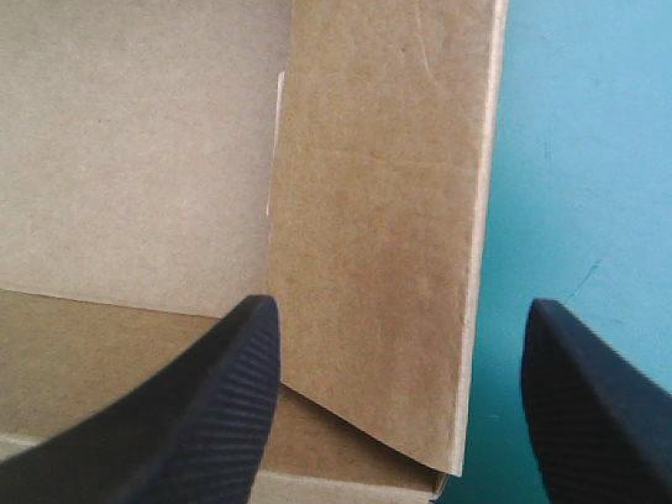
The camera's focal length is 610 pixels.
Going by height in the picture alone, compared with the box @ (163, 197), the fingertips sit lower.
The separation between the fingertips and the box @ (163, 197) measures 17.6 cm.
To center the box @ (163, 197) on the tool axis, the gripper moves 10.1 cm to the left and 2.7 cm down.
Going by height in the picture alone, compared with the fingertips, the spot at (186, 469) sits lower.
